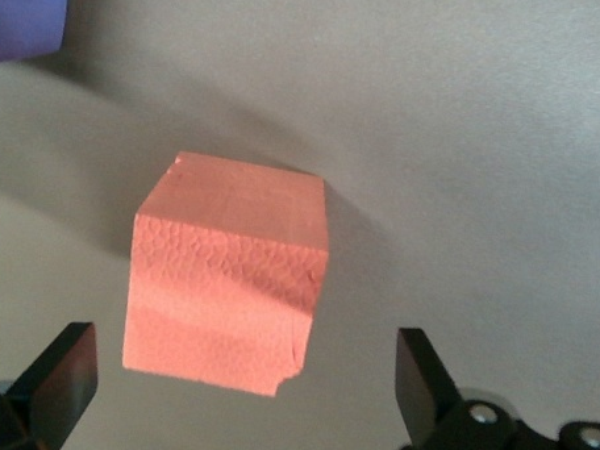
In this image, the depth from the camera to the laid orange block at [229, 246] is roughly 15.4 cm.
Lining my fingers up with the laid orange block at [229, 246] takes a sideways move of 0.5 cm left.
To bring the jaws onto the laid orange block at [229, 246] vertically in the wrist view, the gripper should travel 3.7 cm up.
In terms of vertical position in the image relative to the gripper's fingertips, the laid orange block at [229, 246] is further up.
